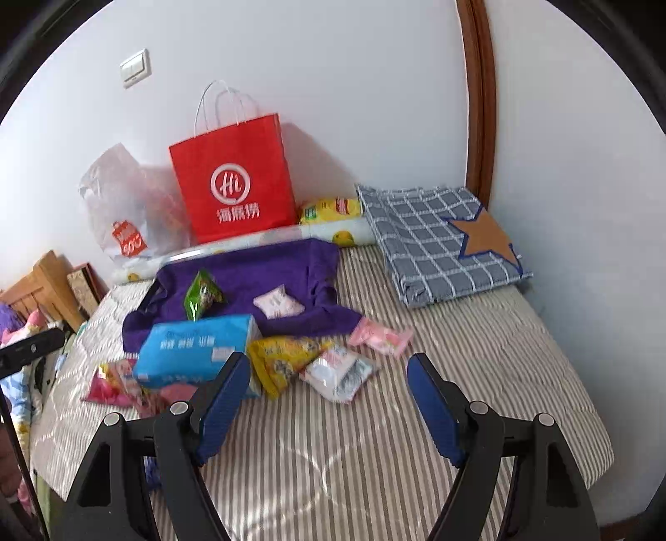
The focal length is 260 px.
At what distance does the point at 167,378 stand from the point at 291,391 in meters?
0.145

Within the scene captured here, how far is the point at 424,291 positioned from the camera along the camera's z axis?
344mm

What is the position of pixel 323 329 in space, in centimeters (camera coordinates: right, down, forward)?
(-0.8, 5.3, 32.9)

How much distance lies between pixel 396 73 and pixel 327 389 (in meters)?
0.622

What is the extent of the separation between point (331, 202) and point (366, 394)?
0.446 meters

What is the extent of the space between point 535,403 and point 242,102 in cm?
73.0

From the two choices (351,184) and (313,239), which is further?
(351,184)

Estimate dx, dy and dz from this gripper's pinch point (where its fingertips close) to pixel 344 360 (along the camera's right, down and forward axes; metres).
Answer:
(0.016, 0.041, 0.143)

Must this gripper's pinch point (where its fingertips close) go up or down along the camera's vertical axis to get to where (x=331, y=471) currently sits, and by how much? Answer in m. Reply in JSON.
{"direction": "down", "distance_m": 0.135}

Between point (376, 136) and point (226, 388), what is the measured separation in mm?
594

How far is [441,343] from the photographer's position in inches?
11.89

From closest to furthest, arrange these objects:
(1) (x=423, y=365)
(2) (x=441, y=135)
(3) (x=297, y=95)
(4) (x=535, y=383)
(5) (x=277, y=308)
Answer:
(1) (x=423, y=365) → (4) (x=535, y=383) → (5) (x=277, y=308) → (3) (x=297, y=95) → (2) (x=441, y=135)

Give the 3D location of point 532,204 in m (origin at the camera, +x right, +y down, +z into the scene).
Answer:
(0.423, -0.177, 0.384)

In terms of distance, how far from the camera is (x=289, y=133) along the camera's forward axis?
493 mm

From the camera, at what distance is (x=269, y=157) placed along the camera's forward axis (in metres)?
0.421

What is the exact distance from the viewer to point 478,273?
35.7 cm

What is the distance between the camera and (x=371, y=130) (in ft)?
1.637

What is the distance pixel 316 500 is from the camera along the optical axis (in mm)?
174

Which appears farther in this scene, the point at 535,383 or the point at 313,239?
the point at 313,239

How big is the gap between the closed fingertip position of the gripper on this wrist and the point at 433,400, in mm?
62

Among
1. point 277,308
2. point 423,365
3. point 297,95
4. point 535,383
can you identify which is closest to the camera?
point 423,365

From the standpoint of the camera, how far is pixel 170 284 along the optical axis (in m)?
0.450

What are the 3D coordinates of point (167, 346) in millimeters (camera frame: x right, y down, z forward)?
(-194, 68, 259)

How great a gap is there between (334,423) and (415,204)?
0.453 meters

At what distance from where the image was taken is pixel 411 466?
0.190 metres

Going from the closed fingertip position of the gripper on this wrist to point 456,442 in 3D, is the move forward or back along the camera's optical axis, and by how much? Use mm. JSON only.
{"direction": "back", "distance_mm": 70}

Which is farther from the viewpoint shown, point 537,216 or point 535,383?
point 537,216
